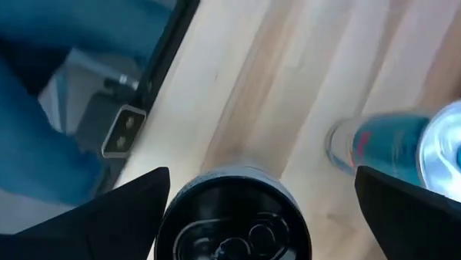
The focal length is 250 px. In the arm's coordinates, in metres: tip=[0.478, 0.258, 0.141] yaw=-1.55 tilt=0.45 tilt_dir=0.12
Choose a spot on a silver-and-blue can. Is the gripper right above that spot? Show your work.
Silver-and-blue can: pixel (428, 149)
Going straight down, the gripper lands at: (267, 182)
Error right in the image ~ 0.070 m
Error up in the image ~ 0.015 m
Image right, in the arm's axes = (cos(yaw), sin(yaw)) = (cos(-1.55), sin(-1.55)) = (0.021, -1.000)
Image up, in the arm's axes = (-sin(yaw), cos(yaw)) = (1.000, 0.021)
Move = error right * image right + error up * image up = 0.070 * (0.021, -1.000) + 0.015 * (1.000, 0.021) = (0.016, -0.070) m
Target = tip + move = (0.478, 0.258) + (0.016, -0.070) = (0.494, 0.188) m
Length of the move = sqrt(0.016**2 + (-0.070)**2) = 0.072 m
Lined up (within 0.02 m)? 0.072 >= 0.02, so no
